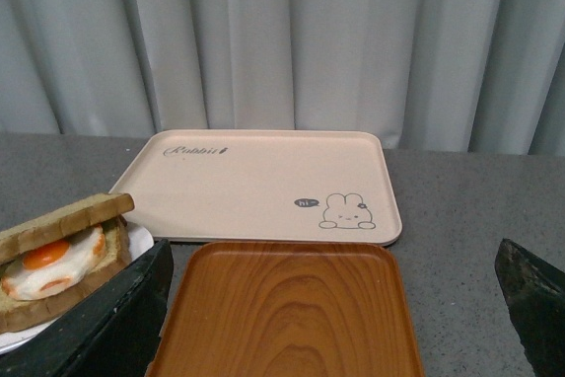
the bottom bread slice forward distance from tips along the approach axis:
0.135m
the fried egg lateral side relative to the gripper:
left
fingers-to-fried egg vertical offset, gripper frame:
down 0.185m
